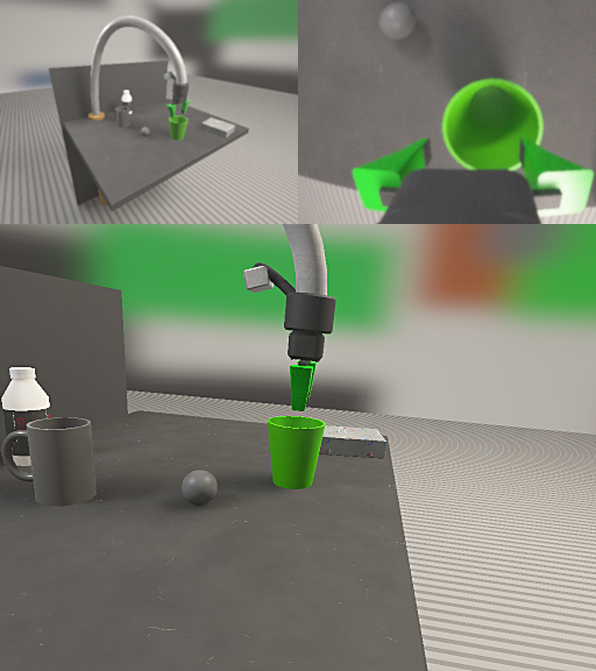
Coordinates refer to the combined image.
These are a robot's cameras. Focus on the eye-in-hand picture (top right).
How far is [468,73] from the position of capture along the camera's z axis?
25.8 cm

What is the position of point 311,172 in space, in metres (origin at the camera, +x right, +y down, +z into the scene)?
(-0.254, 0.104, 0.347)

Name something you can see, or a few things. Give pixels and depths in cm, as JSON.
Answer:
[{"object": "cup", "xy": [491, 124], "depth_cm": 26.4}, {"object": "ball", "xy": [398, 20], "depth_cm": 21.8}]

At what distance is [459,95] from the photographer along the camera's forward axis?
174mm

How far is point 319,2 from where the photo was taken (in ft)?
0.890

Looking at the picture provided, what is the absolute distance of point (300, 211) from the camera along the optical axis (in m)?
1.384

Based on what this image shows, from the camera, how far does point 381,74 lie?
0.913 feet

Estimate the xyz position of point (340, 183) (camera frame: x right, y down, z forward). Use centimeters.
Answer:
(-18.7, 11.7, 33.8)

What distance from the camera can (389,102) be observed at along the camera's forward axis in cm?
28.5

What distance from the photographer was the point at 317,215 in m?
1.346

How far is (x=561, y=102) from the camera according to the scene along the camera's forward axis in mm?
245
